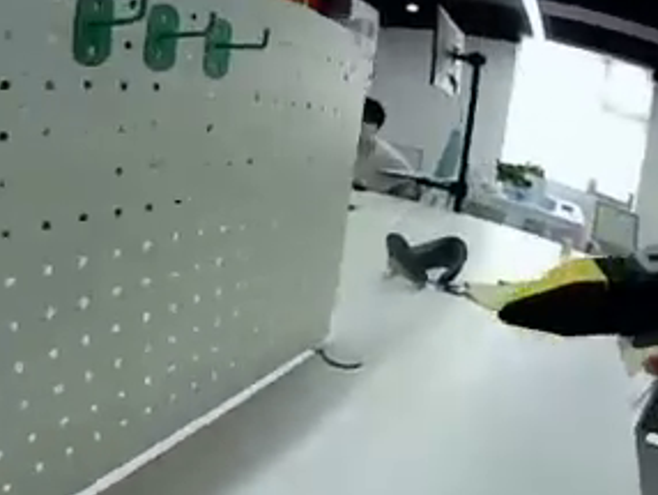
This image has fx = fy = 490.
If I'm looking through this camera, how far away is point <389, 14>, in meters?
Depth: 5.709 m.
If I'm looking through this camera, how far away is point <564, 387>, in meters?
Depth: 0.603 m.
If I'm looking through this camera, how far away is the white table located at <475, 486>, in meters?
Depth: 0.379 m.
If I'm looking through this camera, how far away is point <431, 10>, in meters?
Depth: 5.361 m.
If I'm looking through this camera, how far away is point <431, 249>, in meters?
Depth: 0.993 m.
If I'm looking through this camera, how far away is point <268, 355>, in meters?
Depth: 0.484 m.
